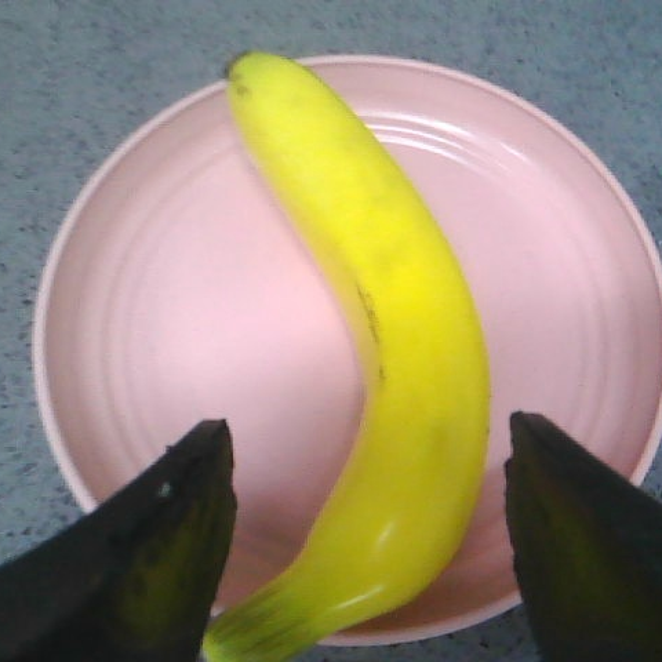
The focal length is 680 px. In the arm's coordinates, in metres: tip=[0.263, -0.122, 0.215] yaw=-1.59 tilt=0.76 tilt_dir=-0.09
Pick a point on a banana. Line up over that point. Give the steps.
Banana: at (390, 331)
Going straight down, the gripper lands at: (343, 527)
Offset right in the image ~ 0.011 m
Offset up in the image ~ 0.053 m
Image right, in the arm's axes = (cos(yaw), sin(yaw)) = (cos(-1.59), sin(-1.59)) = (-0.019, -1.000)
Image up, in the arm's axes = (-sin(yaw), cos(yaw)) = (1.000, -0.019)
Move = offset right * image right + offset up * image up = 0.011 * (-0.019, -1.000) + 0.053 * (1.000, -0.019) = (0.053, -0.012) m
Goal = tip + move = (0.263, -0.122) + (0.053, -0.012) = (0.316, -0.134) m
Distance to move = sqrt(0.053**2 + (-0.012)**2) = 0.054 m
Lined up before moving (within 0.02 m)? 0.054 >= 0.02, so no
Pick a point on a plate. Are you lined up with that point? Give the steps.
Plate: at (148, 319)
Going straight down, the gripper lands at: (343, 527)
Offset right in the image ~ -0.066 m
Offset up in the image ~ 0.069 m
Image right, in the arm's axes = (cos(yaw), sin(yaw)) = (cos(-1.59), sin(-1.59)) = (-0.019, -1.000)
Image up, in the arm's axes = (-sin(yaw), cos(yaw)) = (1.000, -0.019)
Move = offset right * image right + offset up * image up = -0.066 * (-0.019, -1.000) + 0.069 * (1.000, -0.019) = (0.070, 0.065) m
Goal = tip + move = (0.263, -0.122) + (0.070, 0.065) = (0.333, -0.057) m
Distance to move = sqrt(0.070**2 + 0.065**2) = 0.096 m
Lined up (within 0.02 m)? 0.096 >= 0.02, so no
